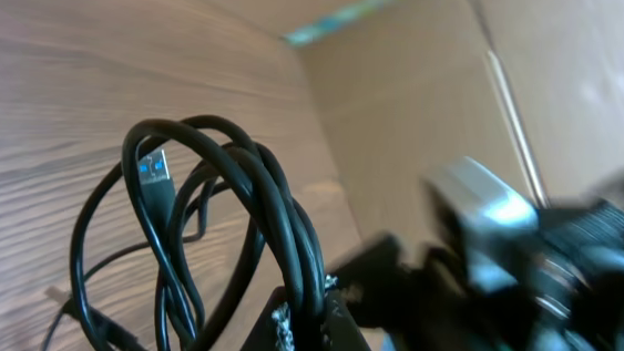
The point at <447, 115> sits 860 mm from the camera.
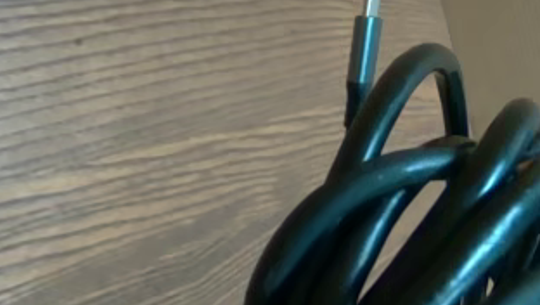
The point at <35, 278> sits 287 mm from the camera.
